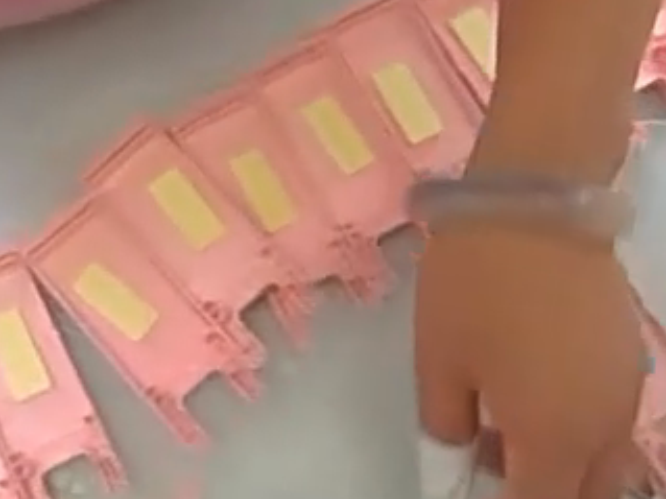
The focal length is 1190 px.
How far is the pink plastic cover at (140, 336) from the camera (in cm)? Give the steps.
Endpoints: (71, 209), (245, 391)
Real size ≈ 9.9 cm
Size in pixels = √((245 − 71)² + (391 − 209)²) = 252 px
Depth = focal length × real size / size in pixels = 1190 × 9.9 / 252 = 46.8 cm
